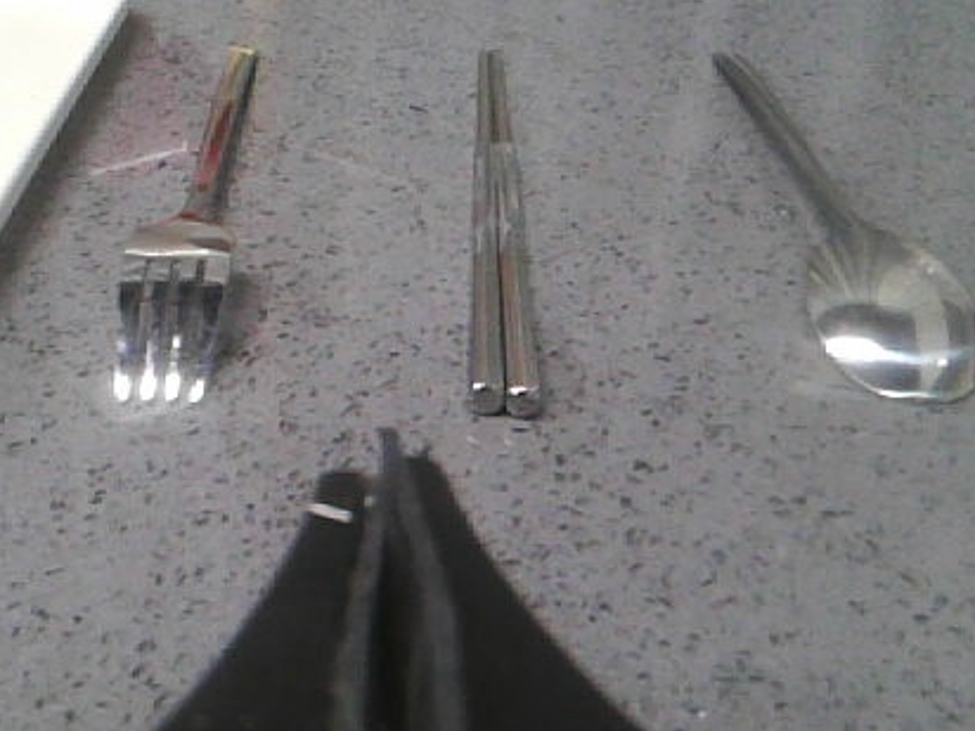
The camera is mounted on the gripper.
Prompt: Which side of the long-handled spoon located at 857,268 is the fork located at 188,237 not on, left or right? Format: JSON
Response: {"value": "right"}

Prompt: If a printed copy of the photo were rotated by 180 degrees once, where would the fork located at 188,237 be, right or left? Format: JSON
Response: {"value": "right"}

